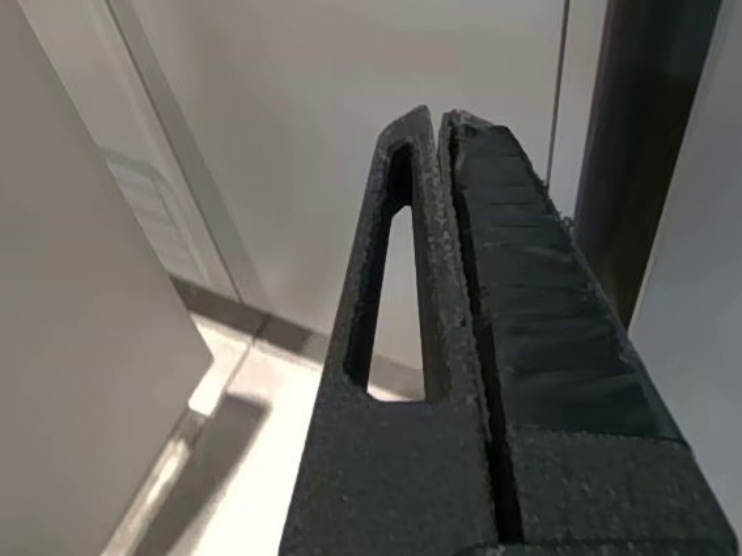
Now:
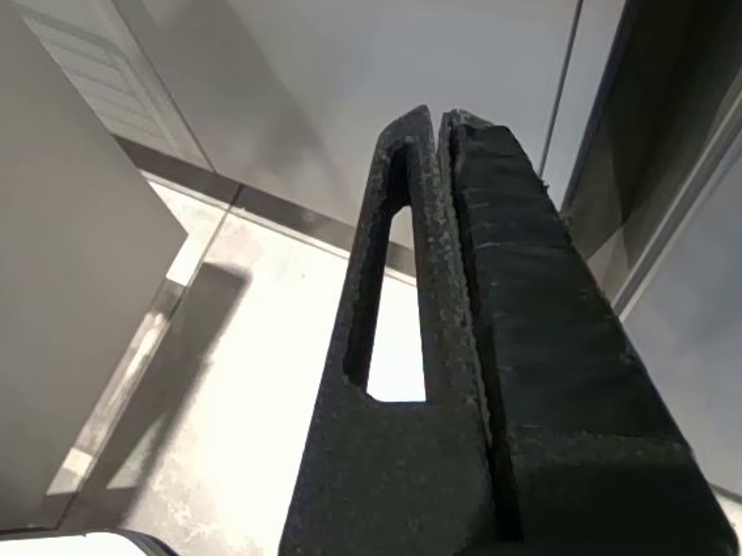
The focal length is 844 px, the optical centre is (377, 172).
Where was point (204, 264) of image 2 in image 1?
[227, 395]
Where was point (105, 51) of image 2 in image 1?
[154, 183]
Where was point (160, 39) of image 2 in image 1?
[204, 170]
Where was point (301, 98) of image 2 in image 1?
[326, 221]
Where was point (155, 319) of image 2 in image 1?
[176, 447]
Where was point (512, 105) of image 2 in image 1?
hidden
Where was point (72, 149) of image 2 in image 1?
[122, 262]
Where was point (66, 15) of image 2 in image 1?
[123, 149]
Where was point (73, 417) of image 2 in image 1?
[96, 533]
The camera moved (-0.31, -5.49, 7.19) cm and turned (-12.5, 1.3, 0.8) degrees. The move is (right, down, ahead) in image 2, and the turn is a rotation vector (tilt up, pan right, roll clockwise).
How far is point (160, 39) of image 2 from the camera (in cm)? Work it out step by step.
Same point in image 1: (204, 170)
Lens distortion: small
Without the rotation = (204, 170) rotated by (12.5, -1.3, -0.8) degrees = (178, -15)
Disparity in y = -15 - 39 = -54 px
Pixels from centre = -15 - 172 = -187 px
Depth = (focal length * move down - pixels from centre * move ahead) / disparity = (844 * (-5.49) - (-187) * 7.19) / (-54) = (-4633.56 - (-1344.53)) / (-54) = -3289.03 / (-54) = 60.9 cm
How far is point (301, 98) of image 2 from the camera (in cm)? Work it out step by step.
Same point in image 1: (326, 221)
Lens distortion: small
Without the rotation = (326, 221) rotated by (12.5, -1.3, -0.8) degrees = (305, 36)
Disparity in y = 36 - 98 = -62 px
Pixels from centre = 36 - 172 = -136 px
Depth = (focal length * move down - pixels from centre * move ahead) / disparity = (844 * (-5.49) - (-136) * 7.19) / (-62) = (-4633.56 - (-977.84)) / (-62) = -3655.72 / (-62) = 59.0 cm
